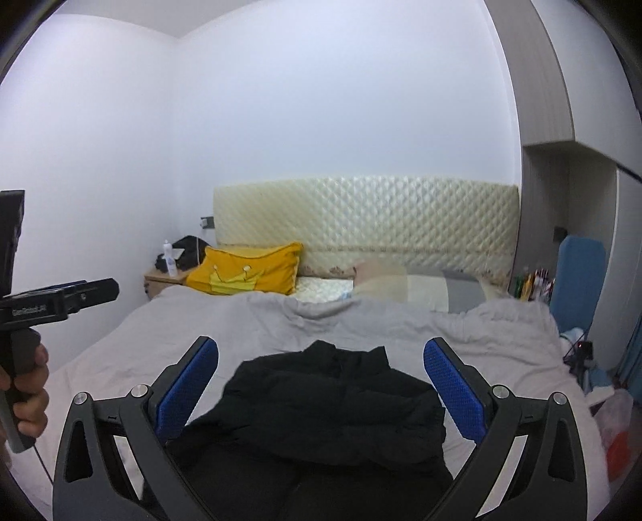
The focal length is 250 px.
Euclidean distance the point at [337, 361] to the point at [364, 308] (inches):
10.4
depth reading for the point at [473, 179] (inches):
39.7
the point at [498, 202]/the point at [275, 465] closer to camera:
point at [275, 465]
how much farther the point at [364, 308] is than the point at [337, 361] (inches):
8.8
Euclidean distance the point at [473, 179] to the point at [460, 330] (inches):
31.4
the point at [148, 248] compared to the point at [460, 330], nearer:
point at [460, 330]
